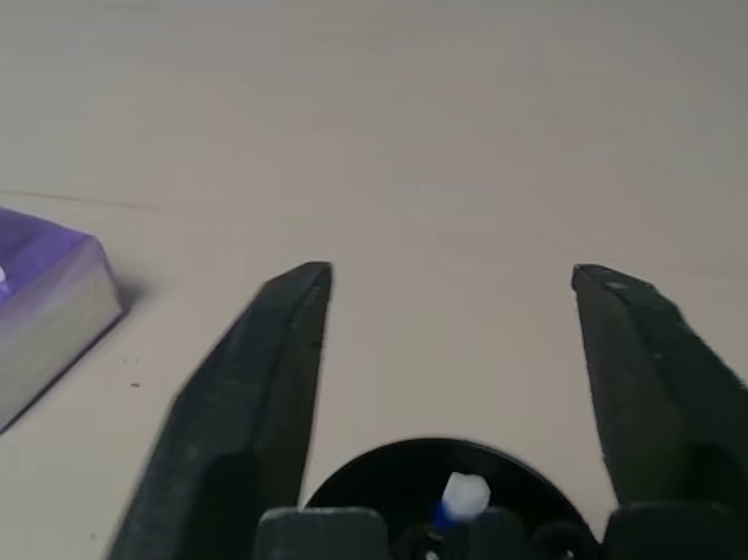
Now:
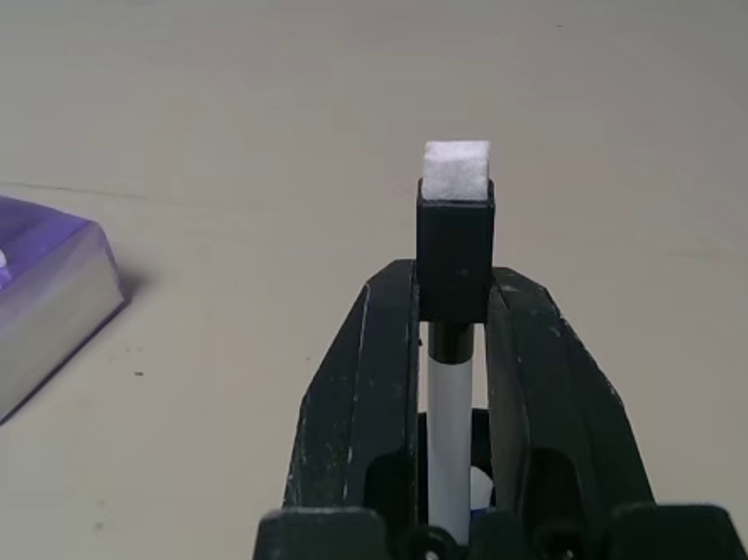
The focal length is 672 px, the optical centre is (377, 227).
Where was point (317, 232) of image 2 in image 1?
[313, 244]
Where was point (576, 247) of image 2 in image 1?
[568, 261]
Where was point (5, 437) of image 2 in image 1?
[3, 448]
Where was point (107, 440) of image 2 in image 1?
[103, 451]
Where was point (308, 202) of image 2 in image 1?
[305, 213]
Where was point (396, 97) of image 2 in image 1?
[395, 106]
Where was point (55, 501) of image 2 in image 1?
[51, 511]
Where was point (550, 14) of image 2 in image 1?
[551, 22]
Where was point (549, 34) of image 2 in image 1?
[549, 43]
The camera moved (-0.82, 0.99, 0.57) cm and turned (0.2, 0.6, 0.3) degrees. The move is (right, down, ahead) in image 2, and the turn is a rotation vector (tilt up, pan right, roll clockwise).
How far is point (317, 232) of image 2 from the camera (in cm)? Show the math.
Match in image 1: (313, 244)
Lens distortion: small
Corrected for the turn = (313, 244) rotated by (-0.2, -0.6, -0.3) degrees = (306, 247)
Disparity in y = 247 - 232 = 15 px
Pixels from centre = 247 - 227 = 20 px
Depth = (focal length * move down - pixels from centre * move ahead) / disparity = (672 * 0.99 - 20 * 0.57) / 15 = (665.28 - 11.4) / 15 = 653.88 / 15 = 43.6 cm
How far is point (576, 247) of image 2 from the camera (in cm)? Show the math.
Match in image 1: (568, 261)
Lens distortion: small
Corrected for the turn = (568, 261) rotated by (-0.2, -0.6, -0.3) degrees = (561, 262)
Disparity in x = 561 - 576 = -15 px
Pixels from centre = 561 - 377 = 184 px
Depth = (focal length * move right - pixels from centre * move ahead) / disparity = (672 * (-0.82) - 184 * 0.57) / (-15) = (-551.04 - 104.88) / (-15) = -655.92 / (-15) = 43.7 cm
